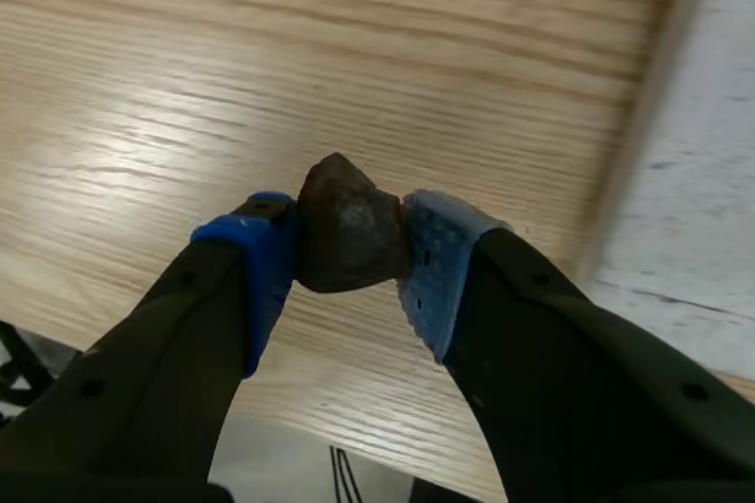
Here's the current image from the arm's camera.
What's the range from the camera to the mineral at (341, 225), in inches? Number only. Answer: 4.8
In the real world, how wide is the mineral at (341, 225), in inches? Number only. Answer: 0.9
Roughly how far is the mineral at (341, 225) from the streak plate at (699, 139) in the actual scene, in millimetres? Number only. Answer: 65
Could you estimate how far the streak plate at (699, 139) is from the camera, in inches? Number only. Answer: 3.5
